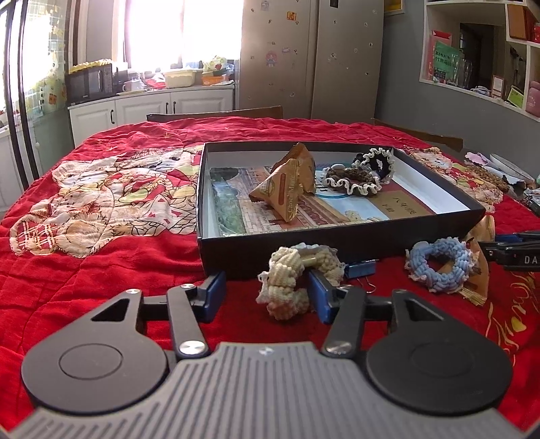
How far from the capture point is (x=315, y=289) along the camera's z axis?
12.2 centimetres

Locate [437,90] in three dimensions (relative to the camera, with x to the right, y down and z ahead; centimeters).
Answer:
(90.5, -66.0, 98.6)

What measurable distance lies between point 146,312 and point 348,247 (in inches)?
5.88

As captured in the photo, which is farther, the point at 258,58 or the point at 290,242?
the point at 258,58

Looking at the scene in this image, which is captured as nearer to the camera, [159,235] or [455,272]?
[455,272]

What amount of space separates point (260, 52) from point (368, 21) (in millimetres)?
749

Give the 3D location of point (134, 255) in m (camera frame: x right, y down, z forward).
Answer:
(-0.113, 0.035, 0.191)

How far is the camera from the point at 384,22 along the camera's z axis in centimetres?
120.7

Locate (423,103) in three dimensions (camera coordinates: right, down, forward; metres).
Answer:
(0.880, -0.627, 1.112)

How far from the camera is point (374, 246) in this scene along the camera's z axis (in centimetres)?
19.2

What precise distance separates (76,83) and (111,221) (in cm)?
199.0

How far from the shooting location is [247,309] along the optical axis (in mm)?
157

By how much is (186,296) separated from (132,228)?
6.43 inches

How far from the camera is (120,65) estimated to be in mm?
1523

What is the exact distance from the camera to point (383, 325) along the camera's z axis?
147 millimetres

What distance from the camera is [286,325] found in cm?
14.7

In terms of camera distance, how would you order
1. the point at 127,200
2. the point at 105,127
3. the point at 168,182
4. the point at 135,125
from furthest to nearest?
the point at 105,127, the point at 135,125, the point at 168,182, the point at 127,200

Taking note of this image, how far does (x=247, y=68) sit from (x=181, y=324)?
145.5 cm

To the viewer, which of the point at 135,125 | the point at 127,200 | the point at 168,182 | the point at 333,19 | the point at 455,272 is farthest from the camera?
the point at 333,19

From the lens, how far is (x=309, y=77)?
4.333 feet

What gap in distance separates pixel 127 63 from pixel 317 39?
64.55 inches

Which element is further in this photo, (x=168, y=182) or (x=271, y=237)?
(x=168, y=182)

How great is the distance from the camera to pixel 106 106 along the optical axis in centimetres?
146.6
